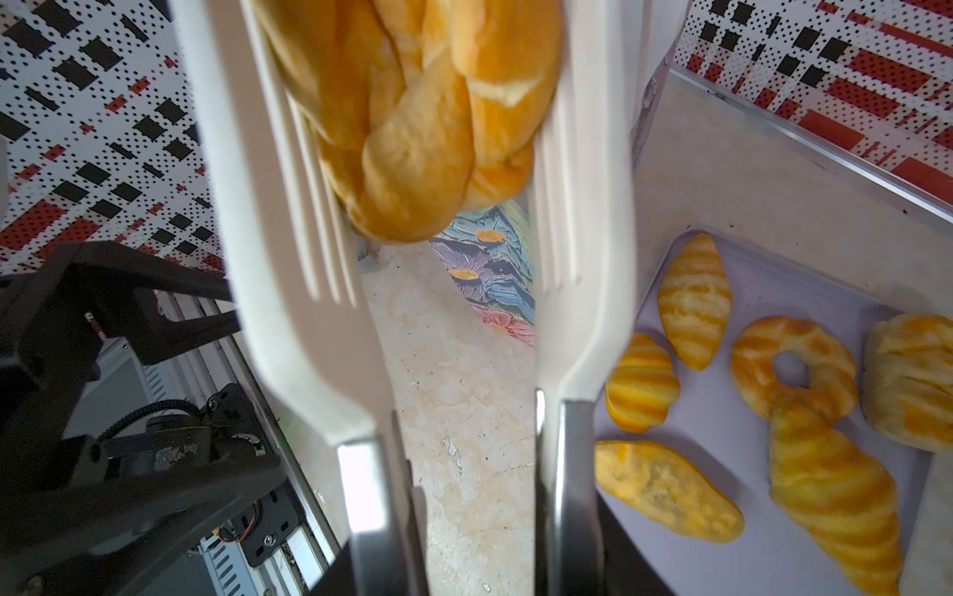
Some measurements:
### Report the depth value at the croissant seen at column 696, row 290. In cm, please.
34cm

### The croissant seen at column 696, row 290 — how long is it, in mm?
111mm

